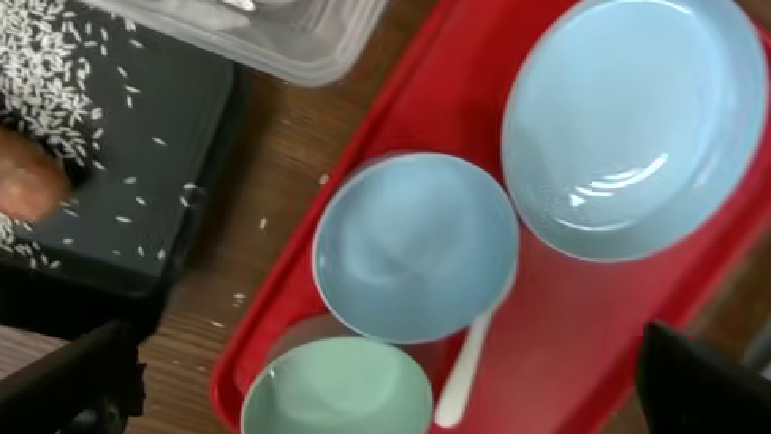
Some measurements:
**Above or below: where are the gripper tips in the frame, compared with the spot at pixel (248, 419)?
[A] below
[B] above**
B

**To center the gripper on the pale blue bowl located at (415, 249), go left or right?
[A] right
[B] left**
A

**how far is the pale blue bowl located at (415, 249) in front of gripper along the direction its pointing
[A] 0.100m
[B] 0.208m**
B

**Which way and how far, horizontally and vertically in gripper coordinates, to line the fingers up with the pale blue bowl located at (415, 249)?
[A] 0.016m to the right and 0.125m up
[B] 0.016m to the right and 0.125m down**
B

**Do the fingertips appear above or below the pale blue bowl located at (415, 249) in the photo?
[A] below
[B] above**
A

